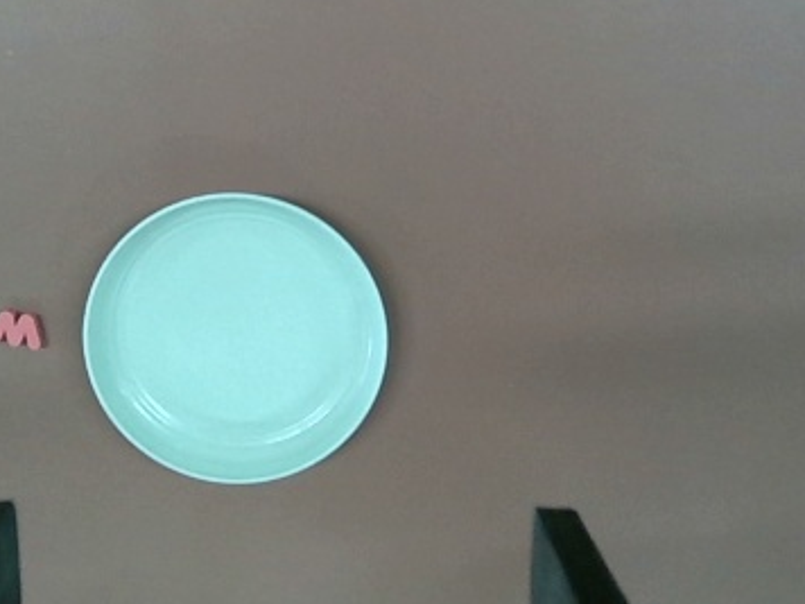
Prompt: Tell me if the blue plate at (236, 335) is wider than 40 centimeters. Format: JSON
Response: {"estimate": false}

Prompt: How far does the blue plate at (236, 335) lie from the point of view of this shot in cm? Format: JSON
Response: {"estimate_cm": 59.0}

